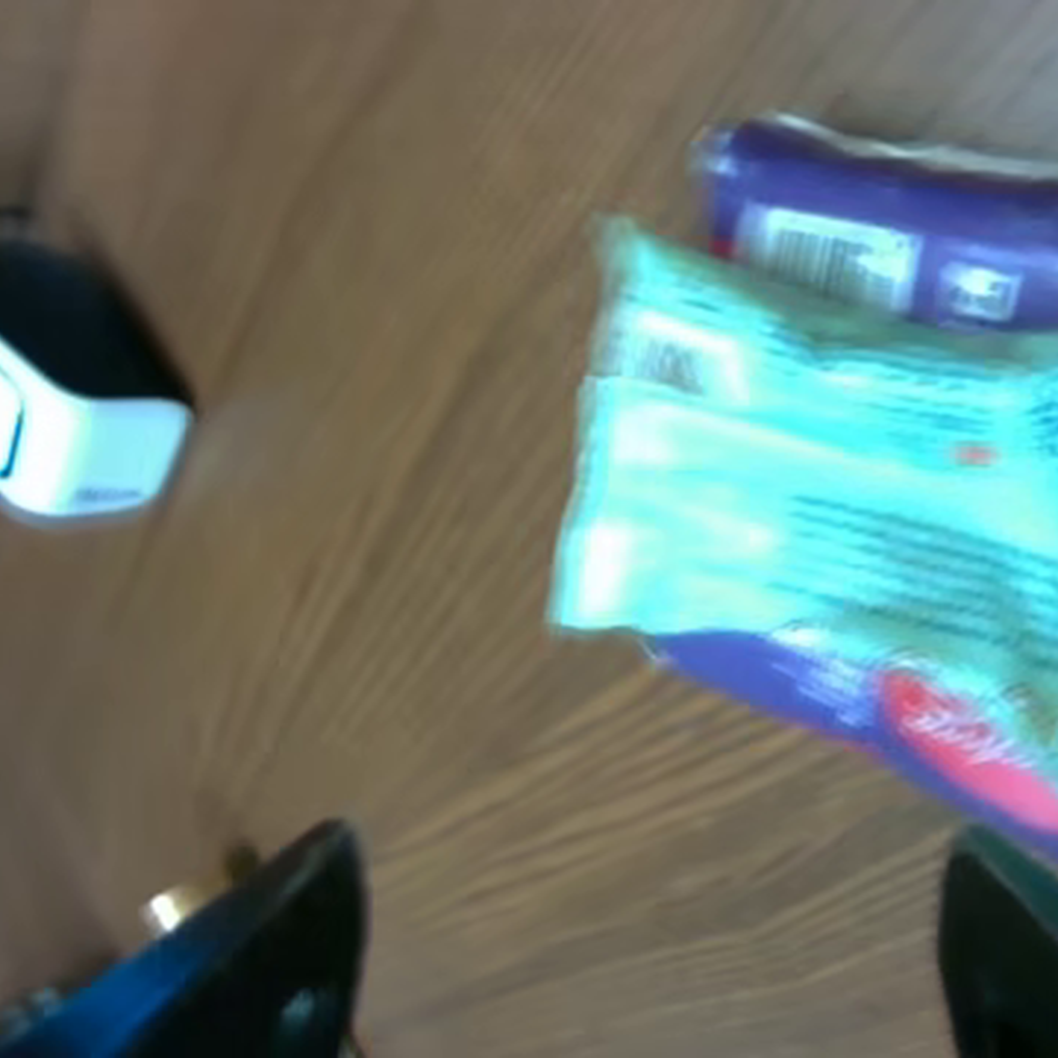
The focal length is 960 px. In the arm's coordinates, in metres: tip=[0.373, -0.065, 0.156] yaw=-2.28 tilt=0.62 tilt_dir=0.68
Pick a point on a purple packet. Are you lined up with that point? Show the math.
Purple packet: pixel (953, 236)
Spot straight below the gripper: (982, 560)
Gap right in the image ≈ -0.018 m
Gap up in the image ≈ 0.057 m
Image right, in the arm's axes = (cos(yaw), sin(yaw)) = (cos(-2.28), sin(-2.28)) = (-0.651, -0.759)
Image up, in the arm's axes = (-sin(yaw), cos(yaw)) = (0.759, -0.651)
Move = gap right × image right + gap up × image up = -0.018 × (-0.651, -0.759) + 0.057 × (0.759, -0.651) = (0.055, -0.023) m
Goal = tip + move = (0.373, -0.065) + (0.055, -0.023) = (0.428, -0.088) m
Distance to move = √(0.055² + (-0.023)²) = 0.060 m
Lined up (within 0.02 m)? 0.060 ≥ 0.02, so no
